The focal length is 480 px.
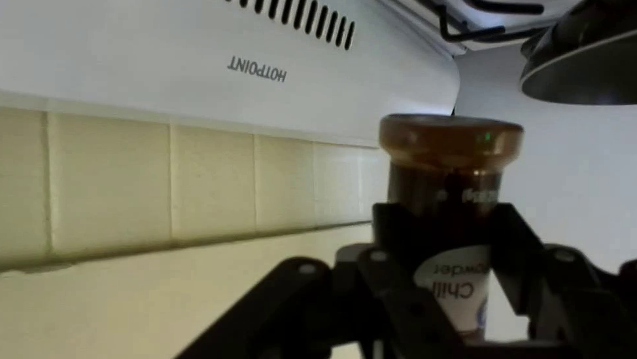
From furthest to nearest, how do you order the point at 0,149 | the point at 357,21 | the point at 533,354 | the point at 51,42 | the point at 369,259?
the point at 357,21
the point at 0,149
the point at 51,42
the point at 369,259
the point at 533,354

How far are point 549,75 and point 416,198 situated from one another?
23.3 centimetres

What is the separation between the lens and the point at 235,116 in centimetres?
27.5

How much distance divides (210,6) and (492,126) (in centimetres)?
16.0

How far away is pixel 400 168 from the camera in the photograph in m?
0.152

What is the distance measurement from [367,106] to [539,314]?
10.87 inches

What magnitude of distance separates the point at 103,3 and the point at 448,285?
17.4 centimetres

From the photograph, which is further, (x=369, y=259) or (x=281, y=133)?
(x=281, y=133)

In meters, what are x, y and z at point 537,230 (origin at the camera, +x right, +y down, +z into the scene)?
(0.253, 0.059, 0.538)

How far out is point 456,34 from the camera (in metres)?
0.373

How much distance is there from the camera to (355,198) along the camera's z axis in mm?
527

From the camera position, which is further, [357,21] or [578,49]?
[357,21]

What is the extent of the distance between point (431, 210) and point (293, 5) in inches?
7.04

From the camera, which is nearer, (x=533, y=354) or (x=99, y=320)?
(x=533, y=354)

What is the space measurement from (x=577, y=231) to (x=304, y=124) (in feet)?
1.185

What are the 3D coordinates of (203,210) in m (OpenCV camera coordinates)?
(-0.085, 0.023, 0.362)

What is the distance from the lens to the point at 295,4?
28.0cm

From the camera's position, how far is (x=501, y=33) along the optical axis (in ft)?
1.321

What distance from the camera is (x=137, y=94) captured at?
0.745 feet

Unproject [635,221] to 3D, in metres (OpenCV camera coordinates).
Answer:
(0.328, 0.044, 0.476)

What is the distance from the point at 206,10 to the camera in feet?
0.779

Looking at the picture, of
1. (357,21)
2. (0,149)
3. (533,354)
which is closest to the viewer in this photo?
(533,354)

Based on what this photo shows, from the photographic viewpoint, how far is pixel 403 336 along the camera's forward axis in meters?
0.087
